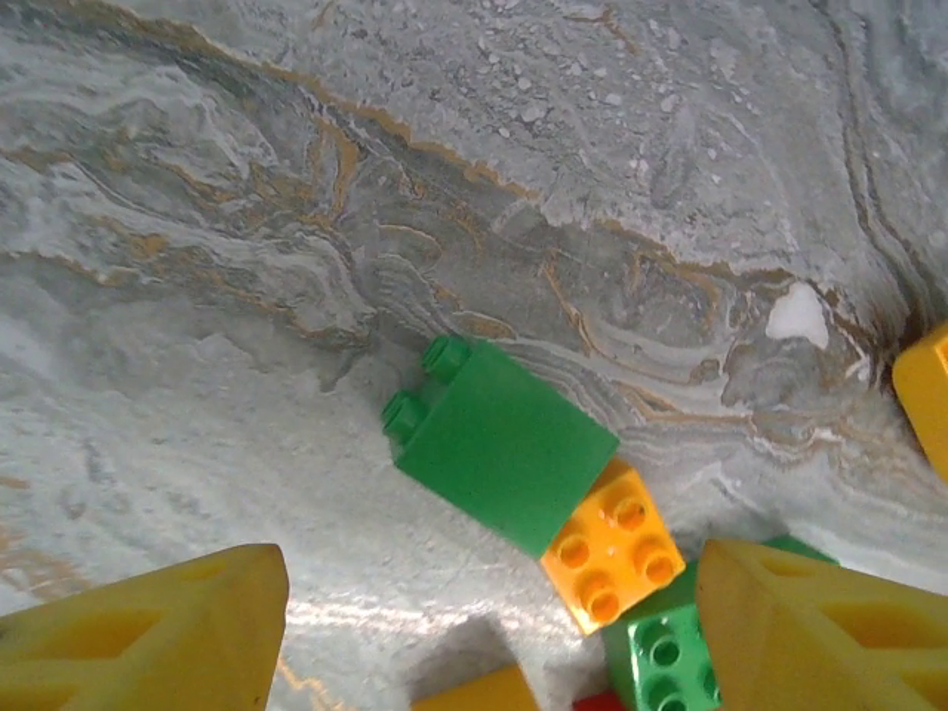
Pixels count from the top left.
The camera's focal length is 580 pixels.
**Should the hand be moved left or right to match up with the green studded brick at (667, 659)? Answer in JSON.**
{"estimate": "right"}

**What left-right shift would put the TCP in line with the small orange four-stud brick at (612, 556), in m? Answer in JSON. Count right as positive.**
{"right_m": 0.03}

**Tell me whether the jaws would still fall short of the green studded brick at (667, 659) once pushed 0.06 metres along their axis. Answer in JSON.**
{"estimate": false}

**What is the forward (approach-axis) distance from the jaw tips to the small orange four-stud brick at (612, 556), in m? Answer in JSON.**
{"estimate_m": 0.04}

